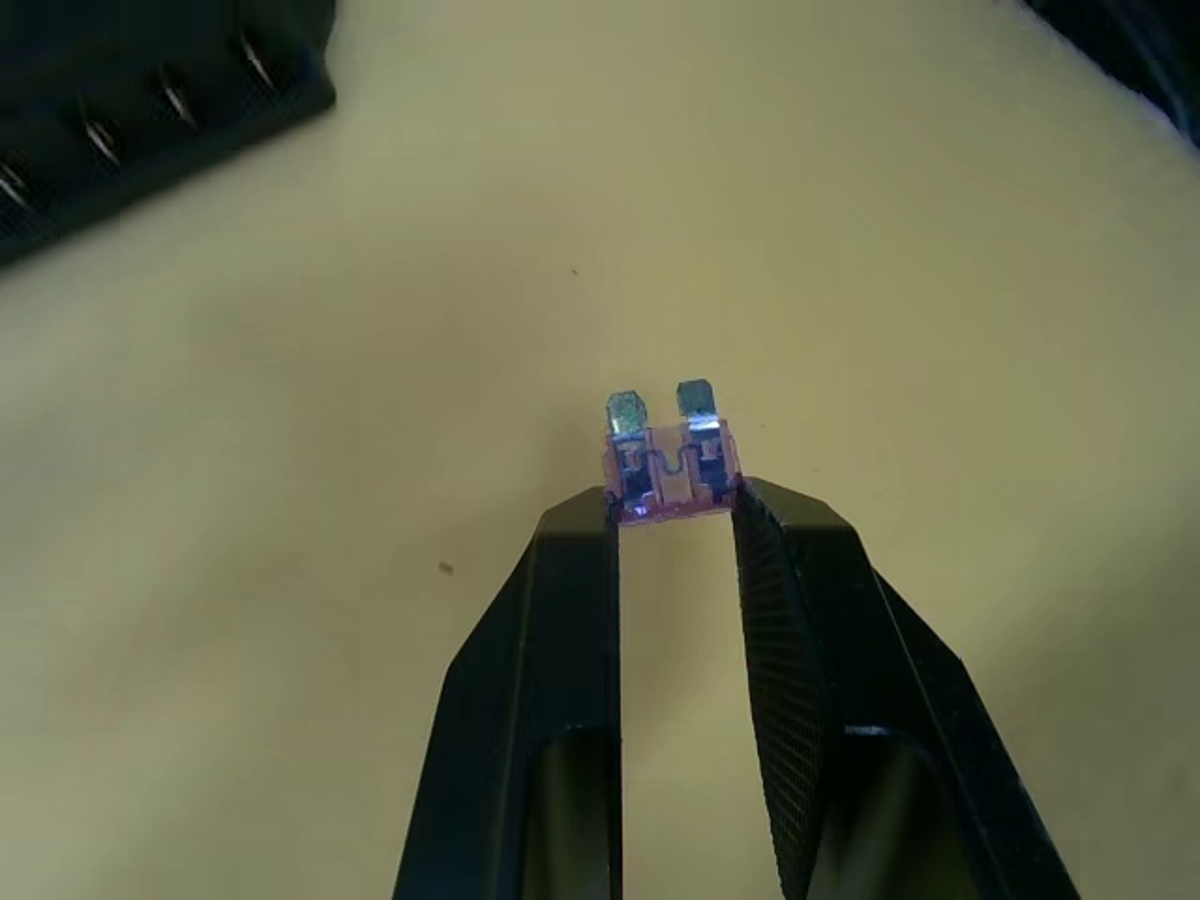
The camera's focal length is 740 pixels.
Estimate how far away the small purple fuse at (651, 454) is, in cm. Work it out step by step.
Actual size ≈ 1.8 cm
Endpoints: (604, 462), (732, 441)
Size in pixels = sqrt((732 - 604)^2 + (462 - 441)^2) = 130 px
Depth = focal length * actual size / size in pixels = 740 * 1.8 / 130 = 10.2 cm
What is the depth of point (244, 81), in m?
0.135
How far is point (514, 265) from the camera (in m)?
0.140
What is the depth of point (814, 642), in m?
0.065
